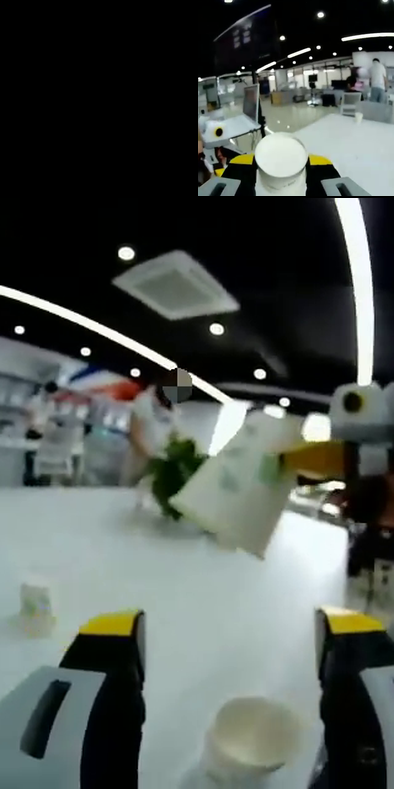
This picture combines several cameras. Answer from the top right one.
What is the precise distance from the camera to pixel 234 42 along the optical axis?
54.1 cm

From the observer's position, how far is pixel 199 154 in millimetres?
156

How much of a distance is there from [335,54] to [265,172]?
220.32 inches

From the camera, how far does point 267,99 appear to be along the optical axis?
5499 mm

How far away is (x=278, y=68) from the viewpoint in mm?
5507

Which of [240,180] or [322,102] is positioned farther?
[322,102]

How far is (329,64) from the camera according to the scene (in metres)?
5.101

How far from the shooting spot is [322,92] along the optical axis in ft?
16.065

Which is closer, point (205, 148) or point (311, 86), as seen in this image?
point (205, 148)

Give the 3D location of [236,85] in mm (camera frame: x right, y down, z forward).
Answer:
(-2957, -665, 4727)

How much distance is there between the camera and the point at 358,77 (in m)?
2.589

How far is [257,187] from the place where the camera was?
11.35 inches

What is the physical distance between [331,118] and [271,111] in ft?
12.415

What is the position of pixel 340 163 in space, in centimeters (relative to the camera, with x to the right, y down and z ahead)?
(22.7, 30.2, 40.7)

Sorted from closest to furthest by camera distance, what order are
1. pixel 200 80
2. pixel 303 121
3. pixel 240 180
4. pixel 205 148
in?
pixel 240 180 → pixel 205 148 → pixel 303 121 → pixel 200 80

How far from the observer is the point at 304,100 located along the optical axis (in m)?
5.274

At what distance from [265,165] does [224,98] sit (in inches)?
220.11

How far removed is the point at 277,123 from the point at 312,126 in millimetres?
2511

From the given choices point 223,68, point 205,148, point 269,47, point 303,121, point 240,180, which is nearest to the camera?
point 240,180

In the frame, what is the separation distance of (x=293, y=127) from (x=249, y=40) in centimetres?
269.2

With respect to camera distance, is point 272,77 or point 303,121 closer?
point 303,121

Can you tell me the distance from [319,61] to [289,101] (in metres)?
2.613

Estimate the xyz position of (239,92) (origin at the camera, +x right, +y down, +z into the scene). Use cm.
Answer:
(-281.0, -29.9, 479.4)
